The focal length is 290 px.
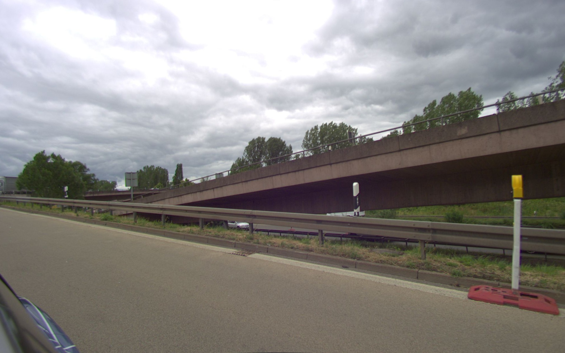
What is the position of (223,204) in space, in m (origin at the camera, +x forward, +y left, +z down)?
(23.78, 4.40, 2.28)

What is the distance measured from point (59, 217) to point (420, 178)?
17.6 meters

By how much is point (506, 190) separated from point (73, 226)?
57.8 feet

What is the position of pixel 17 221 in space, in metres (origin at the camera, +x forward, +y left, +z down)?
(13.58, 12.07, 2.05)

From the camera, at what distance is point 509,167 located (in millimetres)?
12058

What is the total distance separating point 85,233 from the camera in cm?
973

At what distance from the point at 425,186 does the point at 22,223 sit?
18.3 meters

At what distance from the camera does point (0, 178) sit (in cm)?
5455

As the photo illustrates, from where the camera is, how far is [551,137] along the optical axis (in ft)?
27.4

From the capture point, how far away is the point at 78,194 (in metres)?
38.3

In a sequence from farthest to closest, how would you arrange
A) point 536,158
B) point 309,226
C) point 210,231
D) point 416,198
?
point 309,226 → point 210,231 → point 416,198 → point 536,158

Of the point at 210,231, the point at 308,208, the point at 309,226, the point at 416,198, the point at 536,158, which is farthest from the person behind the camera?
the point at 309,226

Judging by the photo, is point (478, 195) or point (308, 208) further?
point (308, 208)

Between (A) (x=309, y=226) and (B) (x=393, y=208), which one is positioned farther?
(A) (x=309, y=226)

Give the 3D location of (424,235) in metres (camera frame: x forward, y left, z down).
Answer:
(28.32, -14.15, 5.66)

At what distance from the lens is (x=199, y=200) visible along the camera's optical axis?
2025 centimetres

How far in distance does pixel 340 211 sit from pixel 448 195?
5.65m

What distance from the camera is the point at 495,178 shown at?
12342 mm

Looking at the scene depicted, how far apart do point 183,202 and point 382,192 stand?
1417 cm

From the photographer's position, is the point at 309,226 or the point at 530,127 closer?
the point at 530,127

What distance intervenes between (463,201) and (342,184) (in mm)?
5339

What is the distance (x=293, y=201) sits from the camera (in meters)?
19.5

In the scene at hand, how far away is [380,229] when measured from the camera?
33.6 metres
